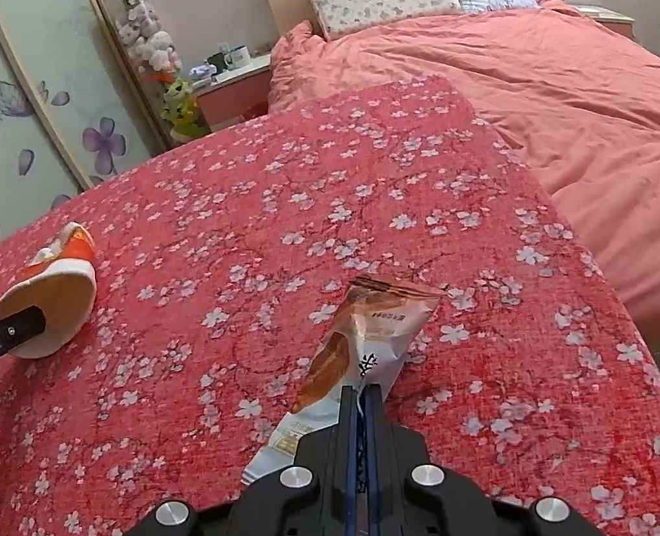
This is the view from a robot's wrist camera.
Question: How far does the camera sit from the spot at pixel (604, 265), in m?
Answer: Approximately 0.416 meters.

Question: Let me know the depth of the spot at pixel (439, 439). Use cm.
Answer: Approximately 11.3 centimeters.

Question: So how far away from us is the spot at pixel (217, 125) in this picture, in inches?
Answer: Approximately 72.4 inches.

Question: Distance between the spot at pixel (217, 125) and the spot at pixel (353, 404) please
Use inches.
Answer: Approximately 77.5 inches.

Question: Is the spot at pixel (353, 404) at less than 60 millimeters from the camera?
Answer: No.

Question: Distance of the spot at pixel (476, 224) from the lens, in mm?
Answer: Approximately 176 millimeters.

